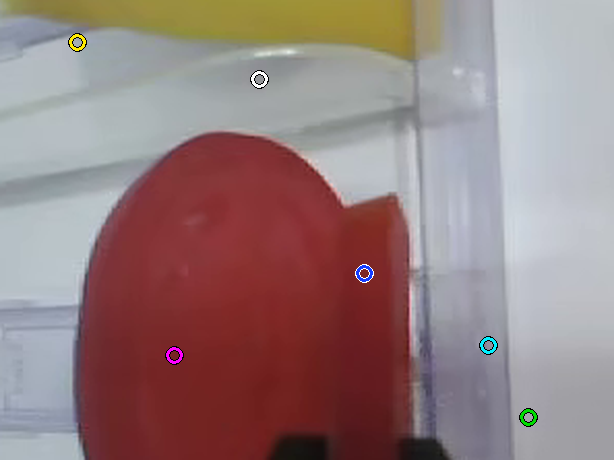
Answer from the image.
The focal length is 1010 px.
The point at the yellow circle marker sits 284 mm from the camera.
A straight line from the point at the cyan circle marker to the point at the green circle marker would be 17 mm long.
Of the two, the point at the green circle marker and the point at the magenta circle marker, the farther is the point at the green circle marker.
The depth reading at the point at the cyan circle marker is 207 mm.
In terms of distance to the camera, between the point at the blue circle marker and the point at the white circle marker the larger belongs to the point at the white circle marker.
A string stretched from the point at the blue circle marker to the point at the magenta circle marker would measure 68 mm.
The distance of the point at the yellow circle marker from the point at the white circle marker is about 66 mm.
